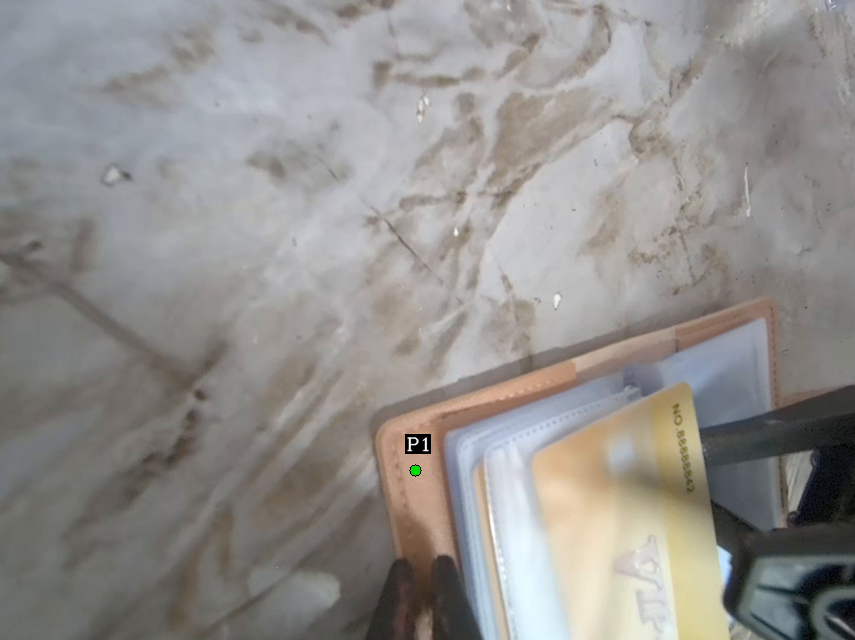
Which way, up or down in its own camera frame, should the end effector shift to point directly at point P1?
Up

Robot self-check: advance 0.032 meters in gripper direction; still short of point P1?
No

